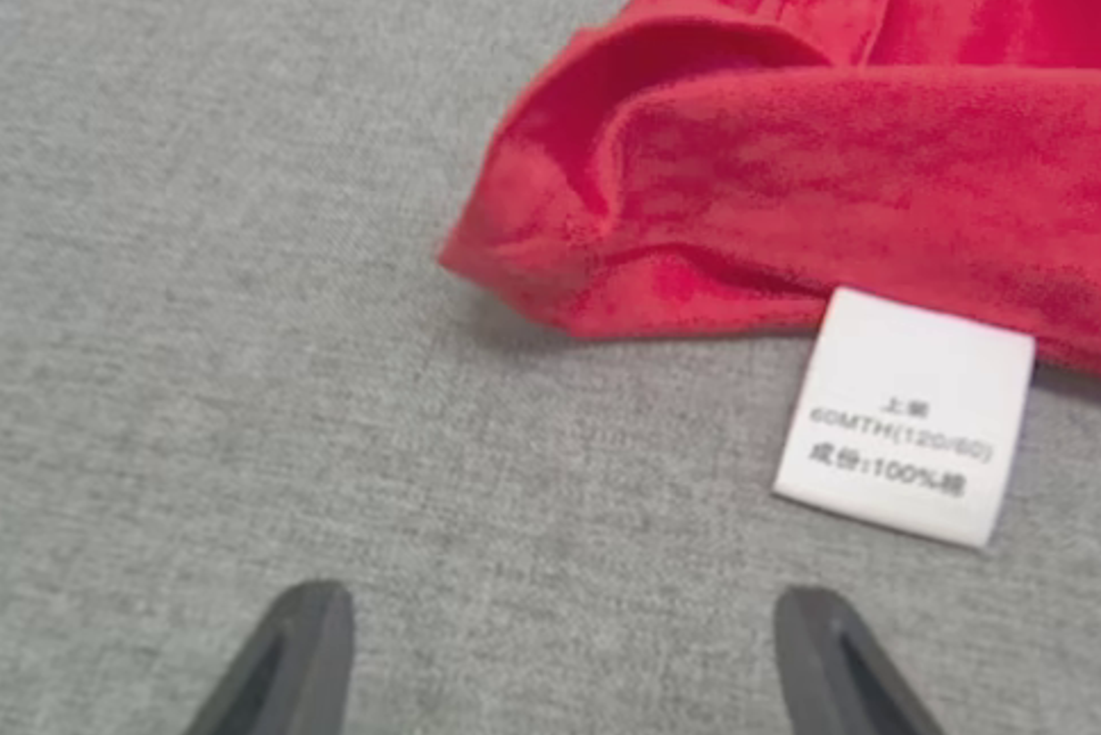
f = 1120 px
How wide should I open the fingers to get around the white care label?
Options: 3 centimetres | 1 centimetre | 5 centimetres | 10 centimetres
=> 3 centimetres
